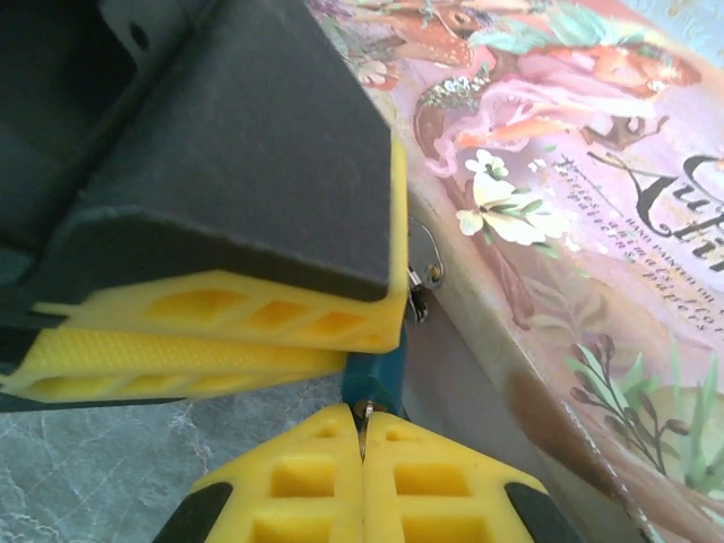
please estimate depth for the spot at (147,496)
About 14.0 cm.
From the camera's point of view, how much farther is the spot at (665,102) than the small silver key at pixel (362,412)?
About 8.1 cm.
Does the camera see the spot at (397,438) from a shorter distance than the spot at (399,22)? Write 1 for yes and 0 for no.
1
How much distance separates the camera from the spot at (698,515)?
About 8.1 cm.
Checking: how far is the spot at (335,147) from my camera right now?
About 6.1 cm.
